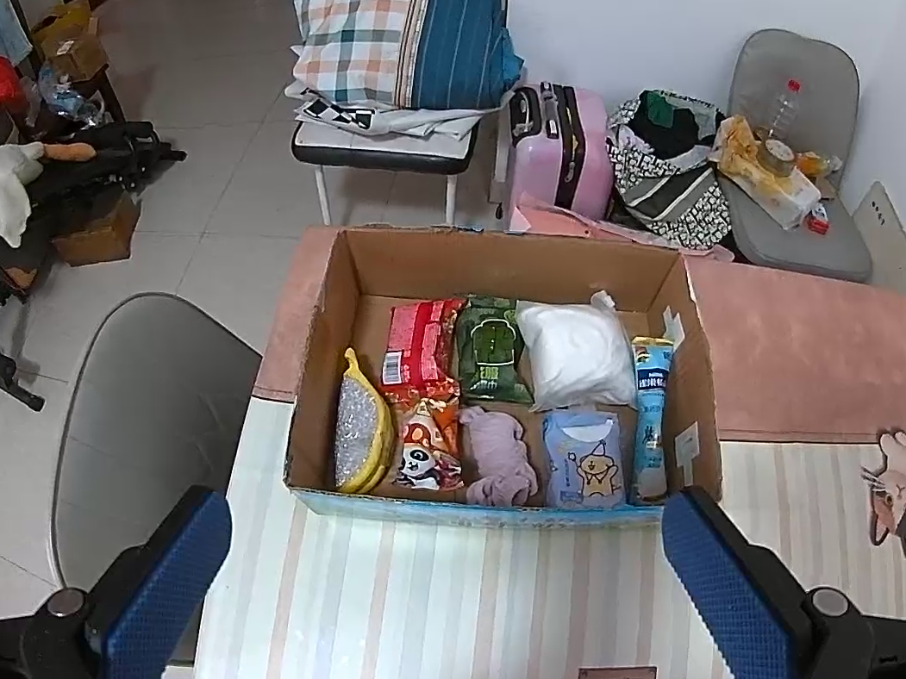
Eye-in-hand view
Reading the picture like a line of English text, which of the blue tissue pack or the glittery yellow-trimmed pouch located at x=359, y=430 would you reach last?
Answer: The blue tissue pack.
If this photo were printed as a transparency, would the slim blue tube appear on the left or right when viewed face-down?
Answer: Left.
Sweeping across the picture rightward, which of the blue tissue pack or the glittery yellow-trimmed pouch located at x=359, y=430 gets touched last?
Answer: The blue tissue pack.
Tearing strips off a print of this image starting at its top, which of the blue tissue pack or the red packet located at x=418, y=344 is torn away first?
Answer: The red packet.
